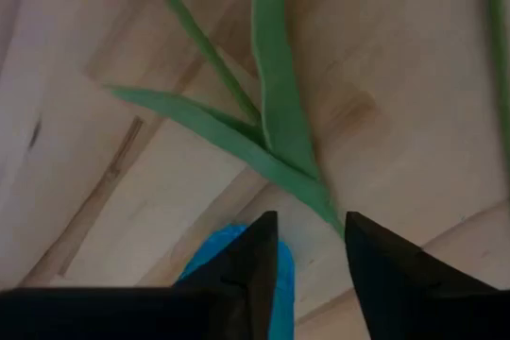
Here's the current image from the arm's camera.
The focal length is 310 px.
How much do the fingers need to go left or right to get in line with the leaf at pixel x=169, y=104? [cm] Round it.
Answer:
6 cm left.
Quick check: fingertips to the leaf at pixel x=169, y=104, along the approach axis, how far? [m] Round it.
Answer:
0.05 m.
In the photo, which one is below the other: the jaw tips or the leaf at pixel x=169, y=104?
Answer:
The jaw tips.
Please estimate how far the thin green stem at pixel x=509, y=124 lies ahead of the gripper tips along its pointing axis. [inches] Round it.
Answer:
1 in.
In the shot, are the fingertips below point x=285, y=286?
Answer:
No.
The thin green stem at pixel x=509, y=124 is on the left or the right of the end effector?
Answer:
Right.
